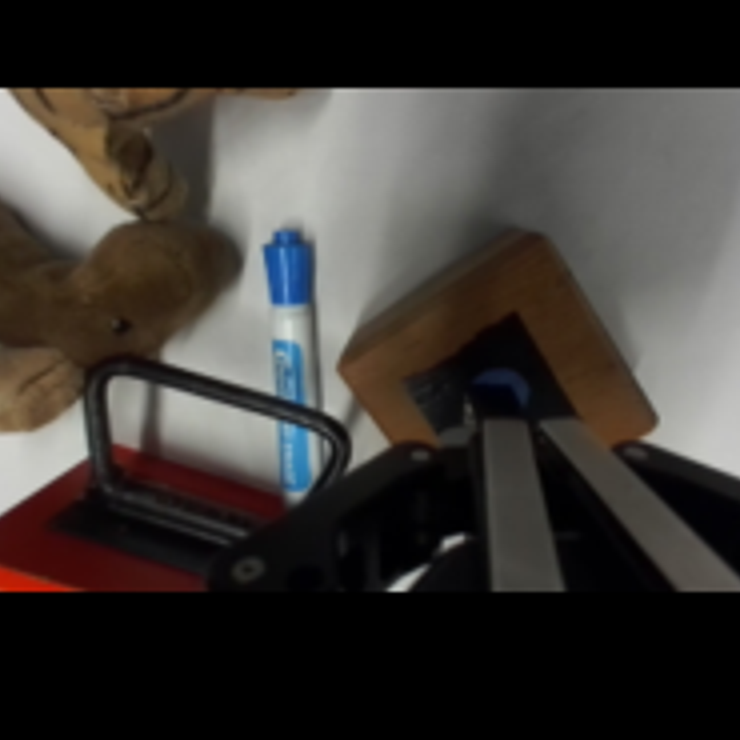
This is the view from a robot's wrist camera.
How much is the distance from the surface at column 442, row 322 to the surface at column 258, row 378?
Answer: Approximately 4 in.
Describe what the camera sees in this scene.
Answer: Several items rest on a pale surface: a brown plush animal, a marker, a wooden block and a red object with a black handle. The dark gripper reaches in from the bottom, with its fingertips over the wooden block. Black bars fill the top and bottom of the frame.
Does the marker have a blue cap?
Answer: Yes, it's blue.
Work out how far the surface at column 350, row 310 is from the block at column 550, row 322.
Answer: About 3 in apart.
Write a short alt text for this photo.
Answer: Robot gripper above assorted tabletop objects
Find the depth of the block at column 550, row 322.
Answer: Around 6 in.
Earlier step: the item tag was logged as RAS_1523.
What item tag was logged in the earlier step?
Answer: RAS_1523
